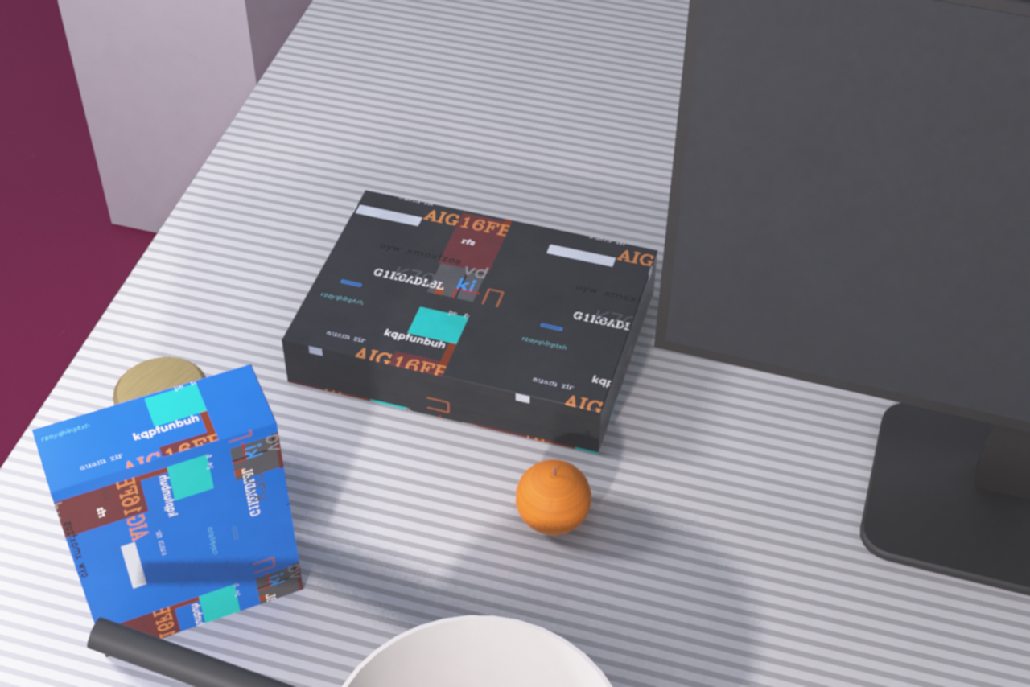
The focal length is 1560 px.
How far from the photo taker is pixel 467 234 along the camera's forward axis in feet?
4.686

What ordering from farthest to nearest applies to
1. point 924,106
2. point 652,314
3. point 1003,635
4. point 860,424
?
point 652,314 > point 860,424 > point 1003,635 > point 924,106

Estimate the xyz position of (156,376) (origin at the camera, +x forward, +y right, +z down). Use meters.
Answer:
(1.231, -0.283, 0.026)

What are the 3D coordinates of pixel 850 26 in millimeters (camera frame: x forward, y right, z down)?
(1008, 217, -204)

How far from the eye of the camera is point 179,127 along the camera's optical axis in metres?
2.410

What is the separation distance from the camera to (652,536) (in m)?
1.263

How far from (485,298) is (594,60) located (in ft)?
1.455

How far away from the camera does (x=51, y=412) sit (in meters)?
1.350

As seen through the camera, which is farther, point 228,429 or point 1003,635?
point 1003,635

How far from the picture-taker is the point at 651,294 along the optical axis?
4.733 feet

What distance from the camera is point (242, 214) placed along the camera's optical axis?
152.8 centimetres

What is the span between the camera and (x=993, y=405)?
1203 millimetres

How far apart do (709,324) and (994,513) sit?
0.283 meters

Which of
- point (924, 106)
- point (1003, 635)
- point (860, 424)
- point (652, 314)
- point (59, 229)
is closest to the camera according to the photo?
point (924, 106)

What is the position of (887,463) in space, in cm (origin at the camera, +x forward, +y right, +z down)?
(130.4, 31.1, 10.0)

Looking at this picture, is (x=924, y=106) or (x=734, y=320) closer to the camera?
(x=924, y=106)

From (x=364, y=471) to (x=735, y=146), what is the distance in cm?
42.6

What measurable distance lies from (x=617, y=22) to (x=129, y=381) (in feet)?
2.555

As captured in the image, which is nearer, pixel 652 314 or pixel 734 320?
pixel 734 320

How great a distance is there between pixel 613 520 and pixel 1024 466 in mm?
332

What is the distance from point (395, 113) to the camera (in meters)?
1.639

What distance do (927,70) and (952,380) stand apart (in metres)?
0.284

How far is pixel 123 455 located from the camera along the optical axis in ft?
3.470
